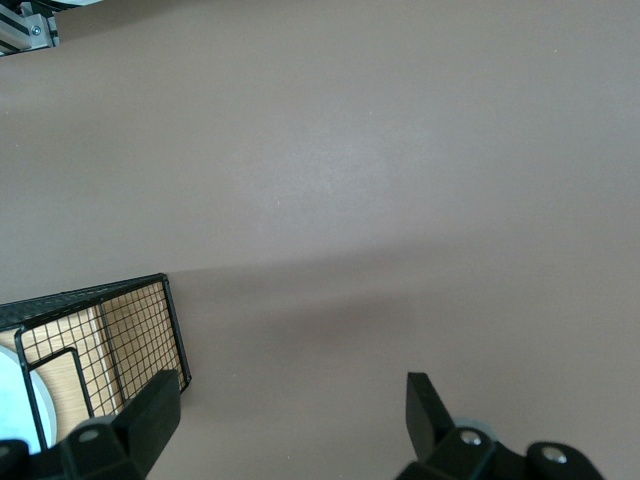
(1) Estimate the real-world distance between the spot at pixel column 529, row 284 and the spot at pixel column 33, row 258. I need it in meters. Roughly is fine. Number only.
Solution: 0.67
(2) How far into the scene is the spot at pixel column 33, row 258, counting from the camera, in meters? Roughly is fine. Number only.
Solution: 0.53
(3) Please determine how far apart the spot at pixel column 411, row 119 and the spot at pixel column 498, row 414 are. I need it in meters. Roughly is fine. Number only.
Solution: 0.41
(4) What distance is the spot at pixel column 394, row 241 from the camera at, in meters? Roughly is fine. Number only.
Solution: 0.51
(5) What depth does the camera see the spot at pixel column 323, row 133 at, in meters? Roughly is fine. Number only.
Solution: 0.50
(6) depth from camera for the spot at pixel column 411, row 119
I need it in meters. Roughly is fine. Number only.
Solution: 0.49
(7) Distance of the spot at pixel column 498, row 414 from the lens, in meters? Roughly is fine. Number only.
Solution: 0.52
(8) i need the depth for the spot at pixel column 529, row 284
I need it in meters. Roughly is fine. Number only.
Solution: 0.50
